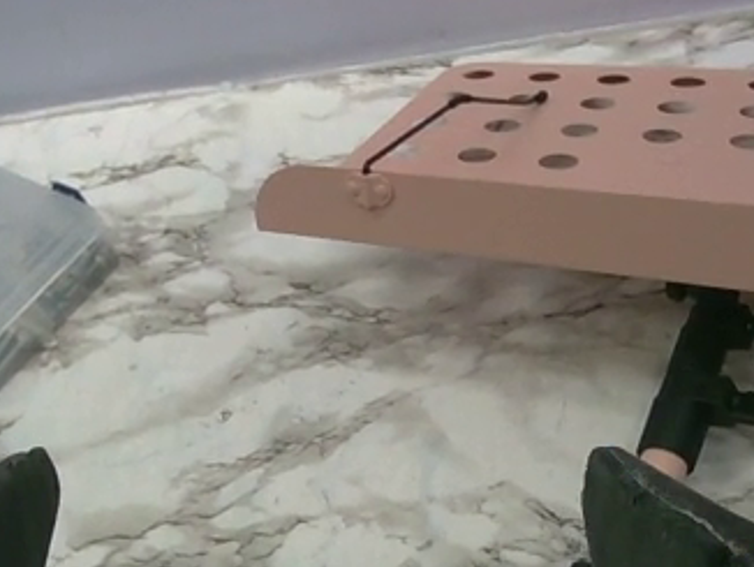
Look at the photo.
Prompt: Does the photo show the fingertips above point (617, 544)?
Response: Yes.

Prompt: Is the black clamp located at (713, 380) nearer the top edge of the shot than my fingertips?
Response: Yes.

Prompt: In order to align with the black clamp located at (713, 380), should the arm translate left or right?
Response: Right.

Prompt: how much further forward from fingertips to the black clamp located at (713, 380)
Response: 15.4 cm.

